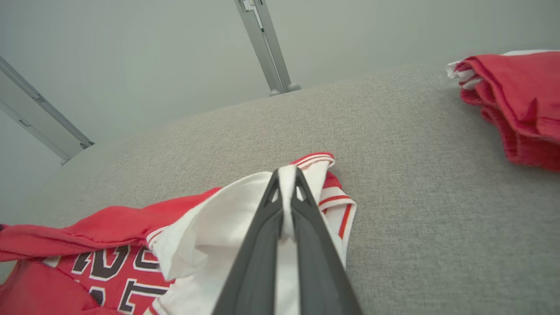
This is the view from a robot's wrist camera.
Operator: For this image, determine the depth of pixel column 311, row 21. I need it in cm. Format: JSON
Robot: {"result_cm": 56.4}
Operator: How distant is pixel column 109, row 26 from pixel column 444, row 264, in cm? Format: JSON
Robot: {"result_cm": 93.4}
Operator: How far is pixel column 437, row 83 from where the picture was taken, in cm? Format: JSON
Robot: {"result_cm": 25.5}
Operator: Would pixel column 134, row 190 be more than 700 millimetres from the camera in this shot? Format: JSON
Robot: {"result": false}
